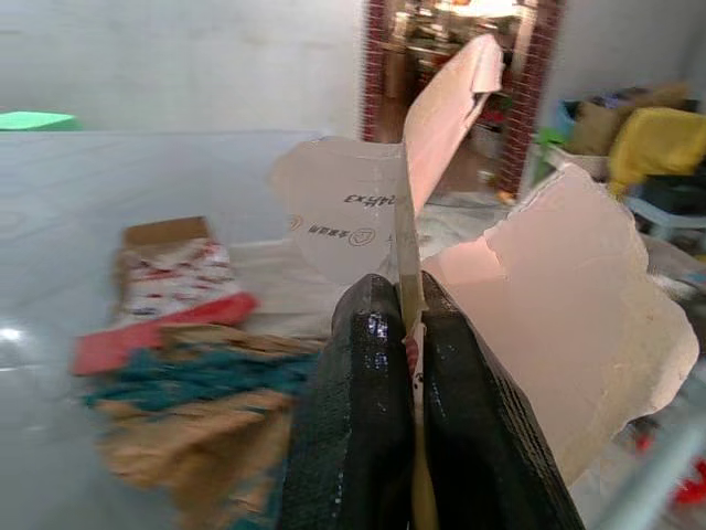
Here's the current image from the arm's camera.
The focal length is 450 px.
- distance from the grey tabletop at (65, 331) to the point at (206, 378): 6 inches
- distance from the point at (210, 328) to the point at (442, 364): 8 inches
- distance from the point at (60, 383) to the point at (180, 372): 4 inches
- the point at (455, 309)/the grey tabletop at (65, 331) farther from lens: the grey tabletop at (65, 331)
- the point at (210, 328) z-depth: 10 inches
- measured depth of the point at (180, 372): 8 inches
